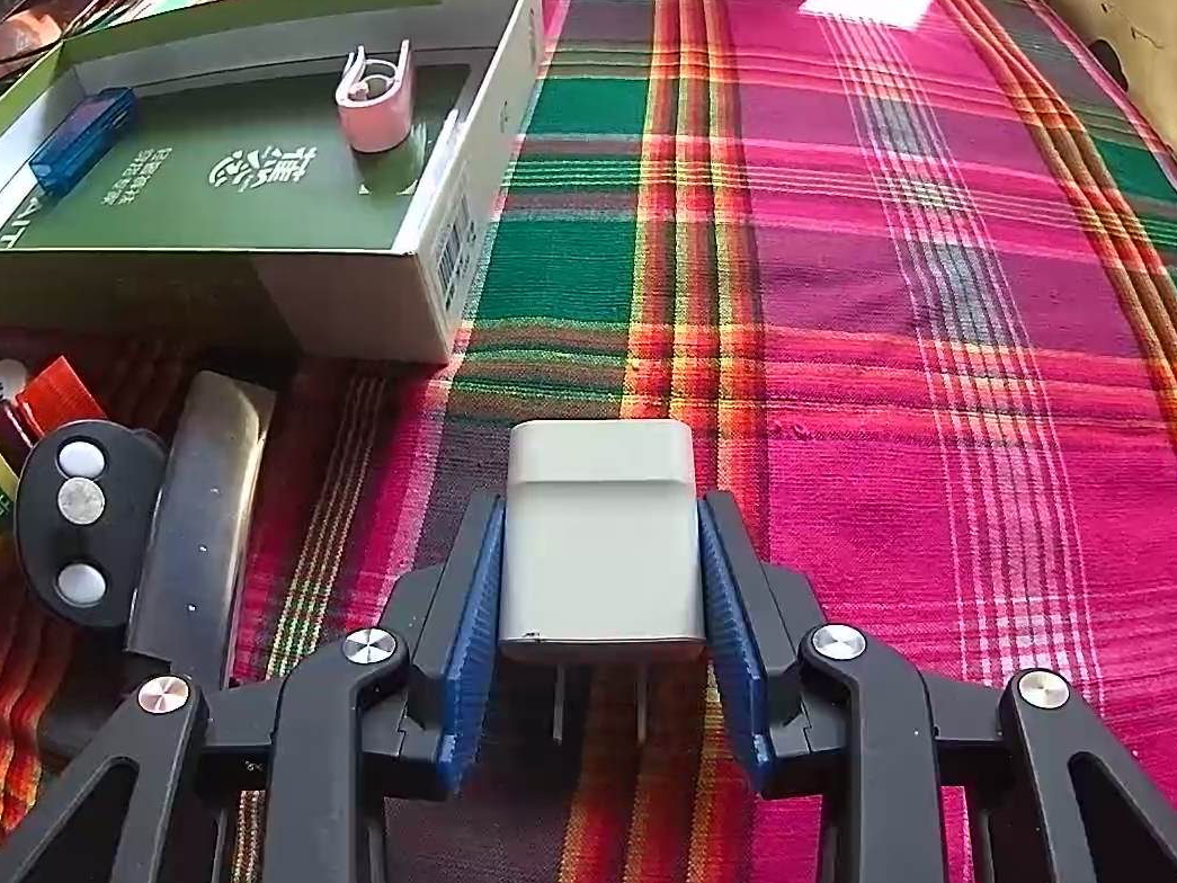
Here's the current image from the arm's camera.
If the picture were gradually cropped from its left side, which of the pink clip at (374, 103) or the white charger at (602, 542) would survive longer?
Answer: The white charger
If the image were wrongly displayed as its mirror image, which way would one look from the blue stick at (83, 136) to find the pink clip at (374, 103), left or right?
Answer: Left
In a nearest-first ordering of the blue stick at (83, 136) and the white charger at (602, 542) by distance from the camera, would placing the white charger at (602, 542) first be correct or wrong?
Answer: Correct
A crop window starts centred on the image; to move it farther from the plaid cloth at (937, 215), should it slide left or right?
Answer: Left
